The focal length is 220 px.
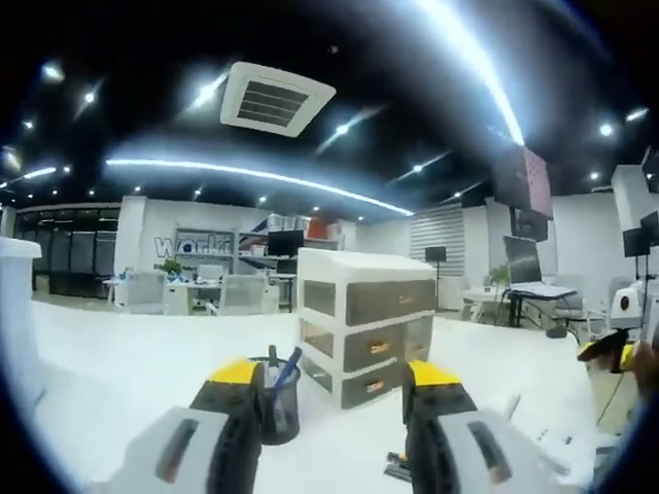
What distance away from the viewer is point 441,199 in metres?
4.661

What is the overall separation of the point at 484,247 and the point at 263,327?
16.457 ft

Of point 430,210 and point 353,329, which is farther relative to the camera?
point 430,210

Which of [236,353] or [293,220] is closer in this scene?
[236,353]

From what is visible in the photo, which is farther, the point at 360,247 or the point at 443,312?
the point at 360,247

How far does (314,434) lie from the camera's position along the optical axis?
0.220m

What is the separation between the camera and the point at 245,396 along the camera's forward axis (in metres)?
0.075

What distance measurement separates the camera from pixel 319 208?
5707 millimetres

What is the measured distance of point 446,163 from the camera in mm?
3122

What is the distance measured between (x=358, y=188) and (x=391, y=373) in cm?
448.5

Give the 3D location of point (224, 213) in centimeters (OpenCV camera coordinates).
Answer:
(-270.9, -119.1, 482.0)

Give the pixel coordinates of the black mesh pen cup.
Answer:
(278, 403)

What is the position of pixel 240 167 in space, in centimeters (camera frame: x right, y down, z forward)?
(-163.1, -164.0, 327.5)

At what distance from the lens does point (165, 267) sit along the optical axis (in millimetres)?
2295

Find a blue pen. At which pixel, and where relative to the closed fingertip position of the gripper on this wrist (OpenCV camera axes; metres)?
(287,368), offset (-0.055, 0.082, 0.116)

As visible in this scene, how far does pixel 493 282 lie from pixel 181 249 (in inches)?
243.71

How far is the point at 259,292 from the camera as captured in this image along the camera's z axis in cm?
198.5

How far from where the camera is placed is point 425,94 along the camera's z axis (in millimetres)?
1696

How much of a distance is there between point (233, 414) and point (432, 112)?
2955mm
